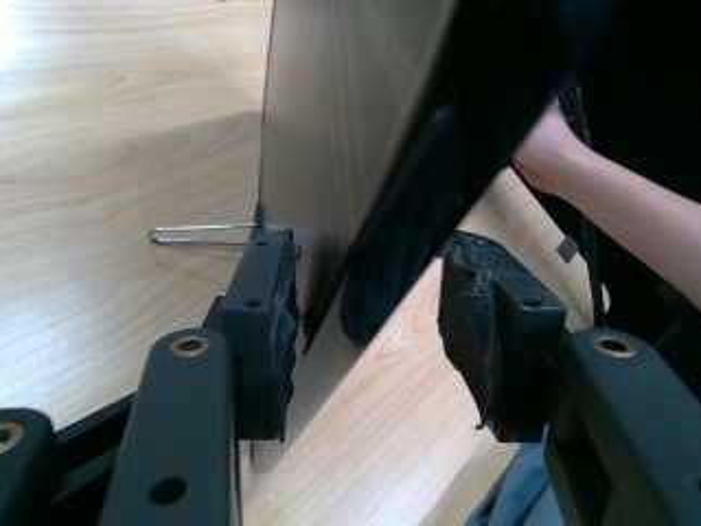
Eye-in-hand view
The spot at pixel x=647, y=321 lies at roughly 22 inches from the camera.
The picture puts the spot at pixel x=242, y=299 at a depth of 3 inches.
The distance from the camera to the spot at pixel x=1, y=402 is 9 inches.
